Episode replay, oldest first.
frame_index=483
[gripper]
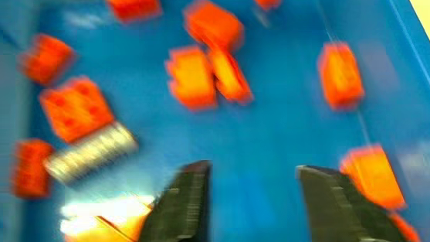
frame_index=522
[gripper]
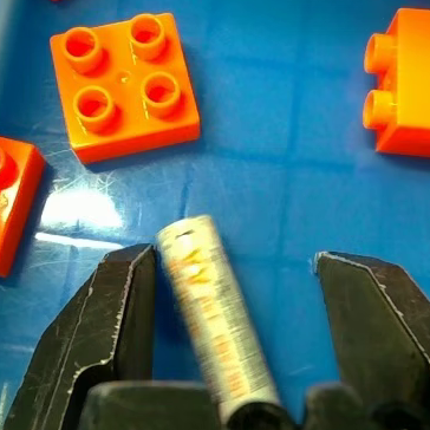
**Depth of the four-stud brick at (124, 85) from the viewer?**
11.1 centimetres

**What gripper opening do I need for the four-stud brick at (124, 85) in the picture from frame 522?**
3.1 centimetres

